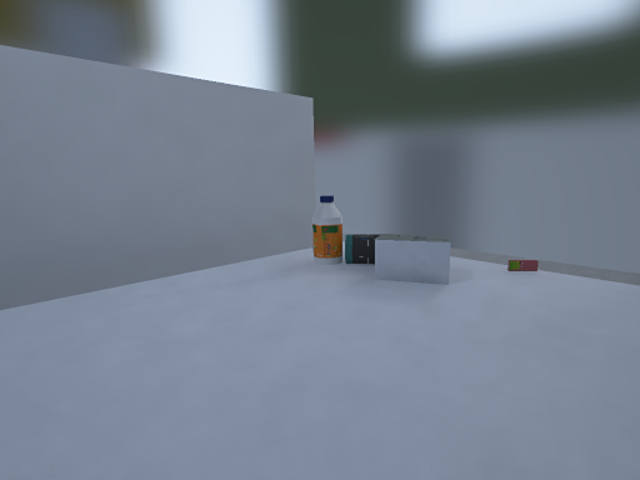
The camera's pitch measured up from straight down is 80°.
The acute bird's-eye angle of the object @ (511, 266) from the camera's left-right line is 5°.
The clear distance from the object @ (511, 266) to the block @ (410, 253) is 5 inches.
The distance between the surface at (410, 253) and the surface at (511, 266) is 9 inches.
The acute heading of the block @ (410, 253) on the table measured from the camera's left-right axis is 20°.
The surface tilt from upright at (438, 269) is 0°.
